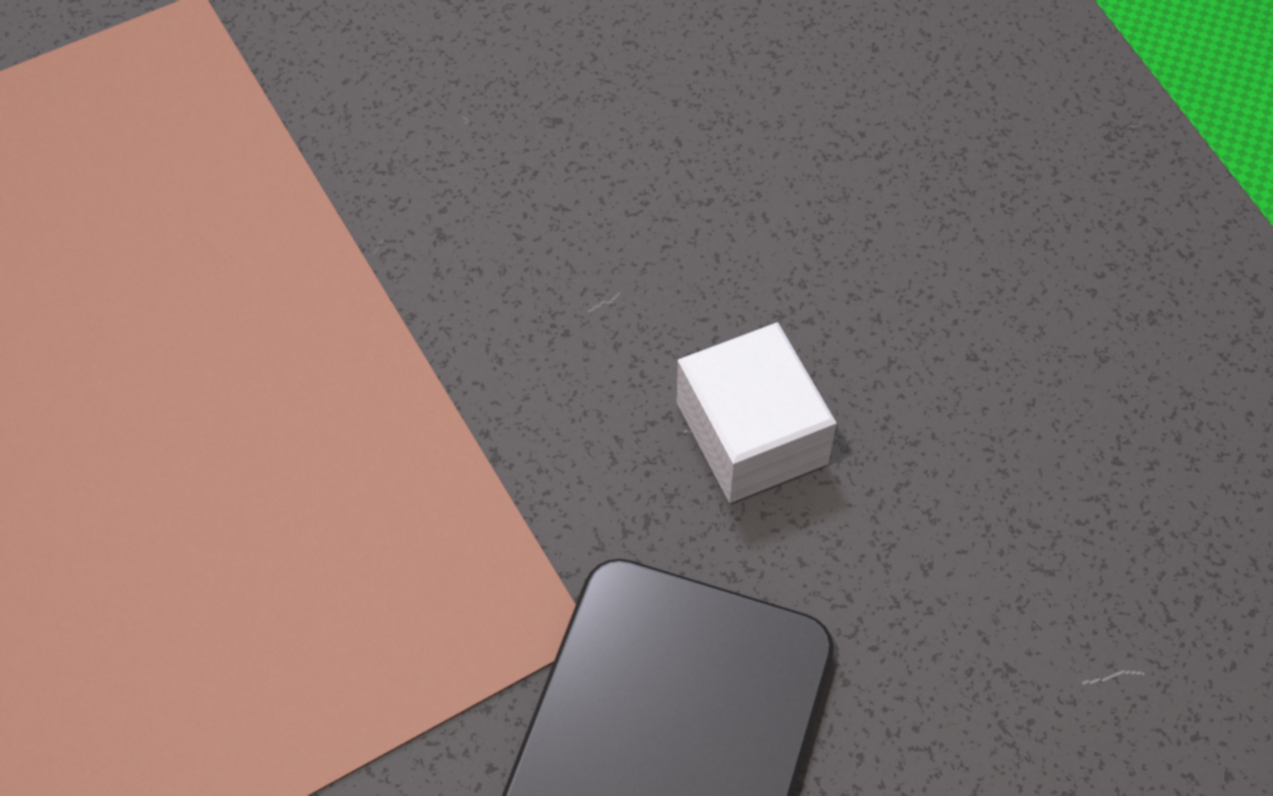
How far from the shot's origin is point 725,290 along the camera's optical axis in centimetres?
47.8

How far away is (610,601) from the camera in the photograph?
416 millimetres

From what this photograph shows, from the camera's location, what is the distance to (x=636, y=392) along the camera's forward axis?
1.508ft

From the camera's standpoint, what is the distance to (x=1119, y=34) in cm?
53.2

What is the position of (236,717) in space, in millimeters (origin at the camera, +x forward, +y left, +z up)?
(407, 106, -84)

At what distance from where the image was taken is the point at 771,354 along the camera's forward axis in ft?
1.43

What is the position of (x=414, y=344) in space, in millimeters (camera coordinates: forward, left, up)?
(467, 67, 16)

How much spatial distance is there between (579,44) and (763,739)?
25.5 cm

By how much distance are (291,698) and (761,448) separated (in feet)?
0.47

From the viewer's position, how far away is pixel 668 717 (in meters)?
0.40

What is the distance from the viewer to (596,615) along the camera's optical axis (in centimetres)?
41.4

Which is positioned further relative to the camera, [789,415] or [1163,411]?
[1163,411]

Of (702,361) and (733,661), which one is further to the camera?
(702,361)

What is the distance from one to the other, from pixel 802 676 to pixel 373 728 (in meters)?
0.11

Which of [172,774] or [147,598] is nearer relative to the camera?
[172,774]

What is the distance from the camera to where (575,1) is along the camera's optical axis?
1.780 feet

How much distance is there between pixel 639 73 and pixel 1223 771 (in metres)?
0.28
